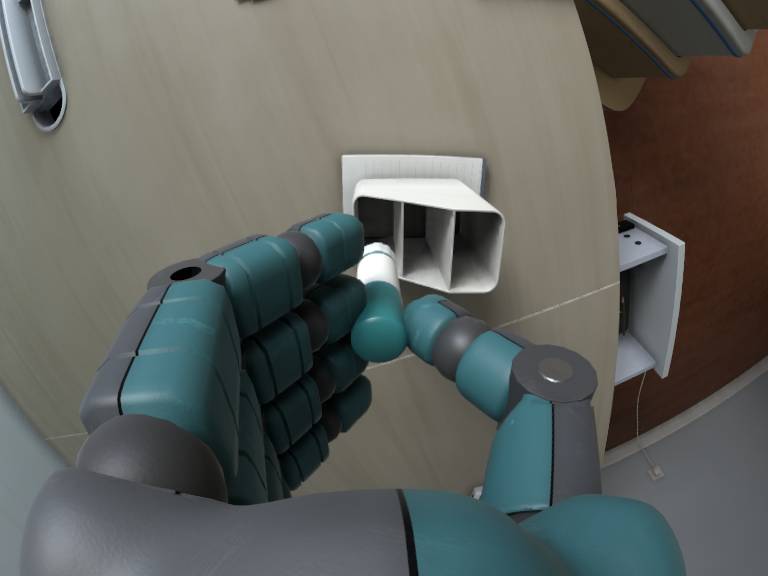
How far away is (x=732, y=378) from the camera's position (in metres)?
1.69

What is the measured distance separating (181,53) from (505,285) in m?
0.44

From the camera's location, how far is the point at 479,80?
0.30 metres

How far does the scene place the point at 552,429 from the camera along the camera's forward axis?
0.09 m

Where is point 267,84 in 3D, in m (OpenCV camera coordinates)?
(-0.111, -0.194, 0.299)

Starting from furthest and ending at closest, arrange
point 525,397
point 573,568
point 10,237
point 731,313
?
1. point 731,313
2. point 10,237
3. point 525,397
4. point 573,568

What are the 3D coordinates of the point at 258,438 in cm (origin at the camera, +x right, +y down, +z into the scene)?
(-3.5, 4.2, 9.2)

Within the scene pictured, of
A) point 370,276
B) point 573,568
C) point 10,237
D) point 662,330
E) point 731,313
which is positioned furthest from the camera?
point 731,313

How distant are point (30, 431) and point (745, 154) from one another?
2720mm

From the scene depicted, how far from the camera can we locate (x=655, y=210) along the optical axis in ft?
3.73

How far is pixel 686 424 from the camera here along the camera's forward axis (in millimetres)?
1679

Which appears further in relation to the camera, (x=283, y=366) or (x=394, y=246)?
(x=394, y=246)

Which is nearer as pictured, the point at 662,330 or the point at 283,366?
the point at 283,366

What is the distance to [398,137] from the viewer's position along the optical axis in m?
0.33

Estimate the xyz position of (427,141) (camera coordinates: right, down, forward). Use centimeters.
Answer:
(4.2, -14.2, 33.3)

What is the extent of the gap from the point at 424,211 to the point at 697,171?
149.2cm

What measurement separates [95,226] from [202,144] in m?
0.19

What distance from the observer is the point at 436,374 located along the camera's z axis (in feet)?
1.52

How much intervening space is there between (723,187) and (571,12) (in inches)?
61.56

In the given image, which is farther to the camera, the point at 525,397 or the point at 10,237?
the point at 10,237

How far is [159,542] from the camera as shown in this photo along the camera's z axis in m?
0.03

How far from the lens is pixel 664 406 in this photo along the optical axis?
1.70m

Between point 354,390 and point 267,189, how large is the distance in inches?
9.82
